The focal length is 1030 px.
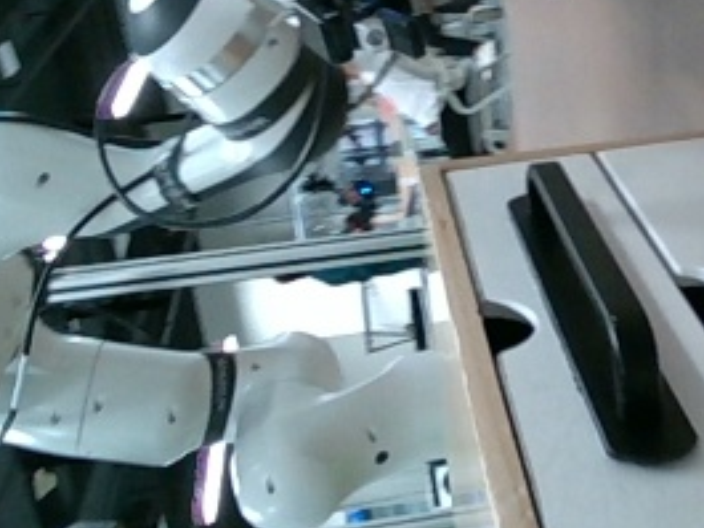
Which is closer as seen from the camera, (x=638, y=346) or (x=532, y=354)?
(x=638, y=346)

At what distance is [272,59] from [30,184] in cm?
23.8

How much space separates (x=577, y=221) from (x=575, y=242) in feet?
0.059

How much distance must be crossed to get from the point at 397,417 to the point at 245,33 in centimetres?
46.9

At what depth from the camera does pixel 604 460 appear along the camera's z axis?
31.0cm

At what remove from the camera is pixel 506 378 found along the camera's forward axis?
1.172 ft

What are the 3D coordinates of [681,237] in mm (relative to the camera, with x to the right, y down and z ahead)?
(141, -11, 429)

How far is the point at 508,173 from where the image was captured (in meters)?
0.510

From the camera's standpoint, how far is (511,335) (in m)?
0.391

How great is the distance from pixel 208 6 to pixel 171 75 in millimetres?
52

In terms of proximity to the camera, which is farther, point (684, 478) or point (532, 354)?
point (532, 354)

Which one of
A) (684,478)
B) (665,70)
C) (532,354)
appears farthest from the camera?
(665,70)

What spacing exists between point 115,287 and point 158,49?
110.3 centimetres

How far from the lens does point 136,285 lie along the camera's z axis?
1712 millimetres

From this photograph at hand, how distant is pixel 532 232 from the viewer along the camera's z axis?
0.433 metres

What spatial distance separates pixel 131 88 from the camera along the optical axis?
0.761m

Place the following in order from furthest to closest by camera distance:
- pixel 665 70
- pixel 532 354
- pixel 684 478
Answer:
pixel 665 70
pixel 532 354
pixel 684 478

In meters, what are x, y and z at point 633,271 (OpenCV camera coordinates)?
(0.115, 0.004, 0.410)

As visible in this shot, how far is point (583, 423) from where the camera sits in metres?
0.328

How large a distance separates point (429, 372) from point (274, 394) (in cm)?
15.4

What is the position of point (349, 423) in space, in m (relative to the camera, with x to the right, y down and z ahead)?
(0.000, 0.149, 0.996)

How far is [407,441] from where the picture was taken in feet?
3.287
